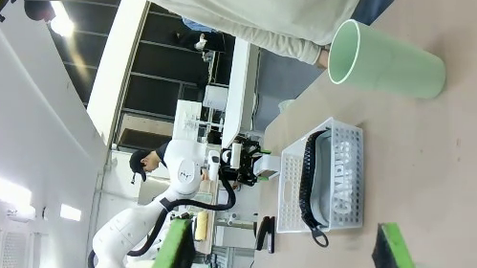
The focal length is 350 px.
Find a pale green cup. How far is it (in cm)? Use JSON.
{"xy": [368, 59], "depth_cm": 40.9}
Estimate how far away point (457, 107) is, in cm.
42.0
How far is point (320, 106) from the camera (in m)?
0.883
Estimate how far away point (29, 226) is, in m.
2.615
